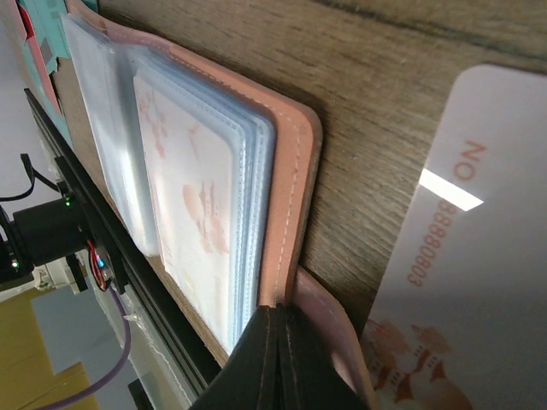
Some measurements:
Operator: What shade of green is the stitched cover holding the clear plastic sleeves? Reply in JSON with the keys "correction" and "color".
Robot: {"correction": "The stitched cover is not green.", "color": "pinkish orange"}
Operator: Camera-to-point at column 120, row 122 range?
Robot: 11.8 centimetres
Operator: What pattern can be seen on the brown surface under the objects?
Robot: The brown surface has a wood-grain pattern.
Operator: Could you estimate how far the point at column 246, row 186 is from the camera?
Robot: 7.5 centimetres
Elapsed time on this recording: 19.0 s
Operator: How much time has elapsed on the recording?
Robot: 19.0 s
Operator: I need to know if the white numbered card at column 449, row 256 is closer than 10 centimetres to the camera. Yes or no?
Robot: Yes
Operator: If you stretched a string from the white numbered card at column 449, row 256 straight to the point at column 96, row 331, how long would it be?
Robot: 394.4 centimetres
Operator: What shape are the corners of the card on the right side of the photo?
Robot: The card's visible corner is rounded.
